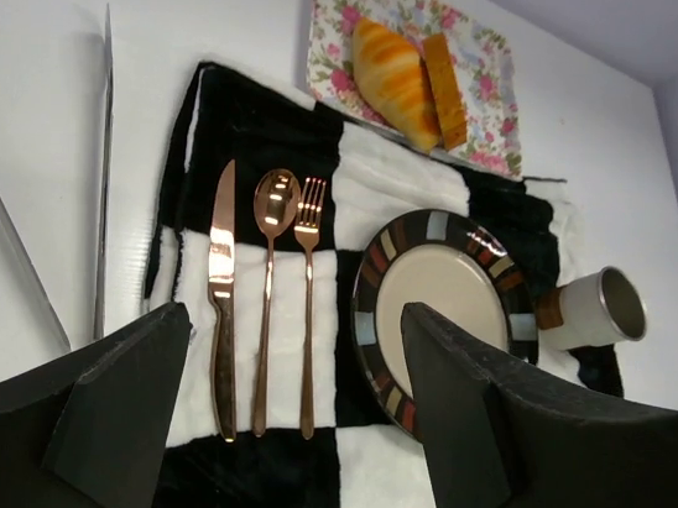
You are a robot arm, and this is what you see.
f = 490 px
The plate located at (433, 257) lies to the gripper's right.
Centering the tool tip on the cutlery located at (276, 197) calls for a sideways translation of 0.022 m to the left.
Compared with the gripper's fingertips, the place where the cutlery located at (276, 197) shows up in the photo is higher.
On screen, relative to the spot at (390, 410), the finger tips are higher.
